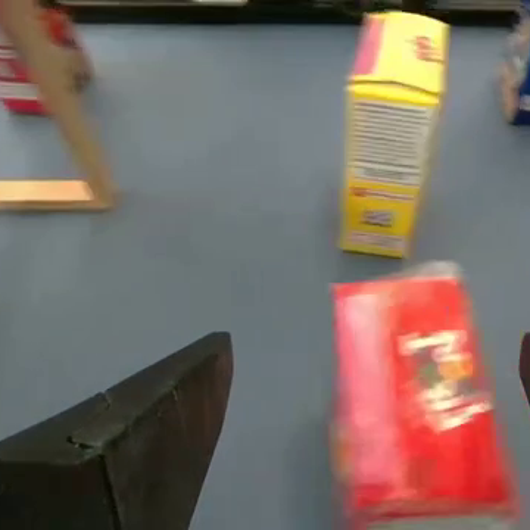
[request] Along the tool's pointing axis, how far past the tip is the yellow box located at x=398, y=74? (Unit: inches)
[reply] 5.4 inches in the pointing direction.
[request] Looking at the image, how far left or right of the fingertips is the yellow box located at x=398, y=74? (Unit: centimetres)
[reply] It comes to 1.8 centimetres right.
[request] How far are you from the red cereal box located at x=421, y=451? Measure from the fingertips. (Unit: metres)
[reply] Approximately 0.031 metres.
